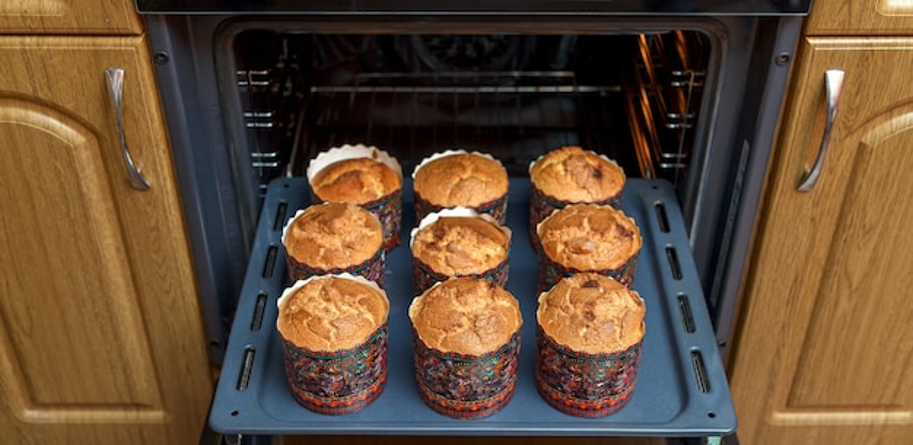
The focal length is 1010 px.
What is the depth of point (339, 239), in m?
1.360
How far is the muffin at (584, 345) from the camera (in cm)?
124.0
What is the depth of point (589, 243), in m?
1.359
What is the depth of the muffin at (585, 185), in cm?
147.4
